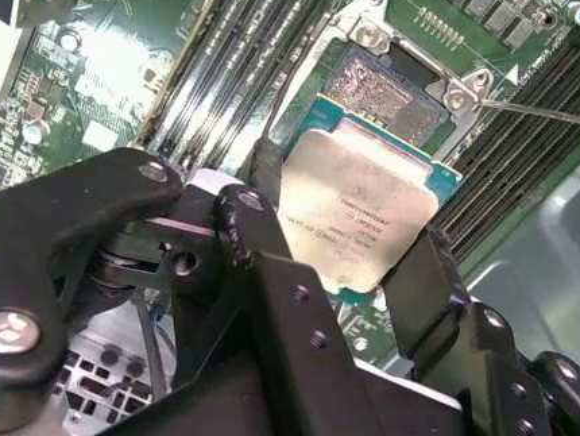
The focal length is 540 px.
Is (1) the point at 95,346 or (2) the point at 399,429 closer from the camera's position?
(2) the point at 399,429

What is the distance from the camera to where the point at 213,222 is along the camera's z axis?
4.37 inches

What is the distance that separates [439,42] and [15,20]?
0.15 meters

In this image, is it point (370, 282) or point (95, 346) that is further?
point (95, 346)

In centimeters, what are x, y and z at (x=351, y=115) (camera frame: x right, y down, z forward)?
(1.6, -2.6, 13.7)

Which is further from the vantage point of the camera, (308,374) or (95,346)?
(95,346)

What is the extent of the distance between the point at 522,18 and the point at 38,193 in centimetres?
20.0

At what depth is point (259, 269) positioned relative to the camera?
0.09m

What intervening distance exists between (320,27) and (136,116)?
9.0cm

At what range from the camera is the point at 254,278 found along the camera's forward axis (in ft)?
0.28

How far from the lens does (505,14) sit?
0.21 meters

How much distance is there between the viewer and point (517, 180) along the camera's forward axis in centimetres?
24.6

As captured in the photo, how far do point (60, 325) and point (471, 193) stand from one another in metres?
0.22

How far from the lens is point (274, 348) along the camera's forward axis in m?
0.07

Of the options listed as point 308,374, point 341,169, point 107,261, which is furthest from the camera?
point 341,169

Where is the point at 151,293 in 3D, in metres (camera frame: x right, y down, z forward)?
(-0.074, 0.041, 0.288)

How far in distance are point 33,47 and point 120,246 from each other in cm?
16.8

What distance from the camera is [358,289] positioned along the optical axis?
158 millimetres

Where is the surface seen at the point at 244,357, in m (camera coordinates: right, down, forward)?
(-0.007, 0.021, 0.078)

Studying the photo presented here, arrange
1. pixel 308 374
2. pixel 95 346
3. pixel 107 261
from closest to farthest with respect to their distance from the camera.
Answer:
pixel 308 374 < pixel 107 261 < pixel 95 346

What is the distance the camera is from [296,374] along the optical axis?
6.9cm

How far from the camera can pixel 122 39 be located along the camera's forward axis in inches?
8.91

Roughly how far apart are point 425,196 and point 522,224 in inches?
5.52
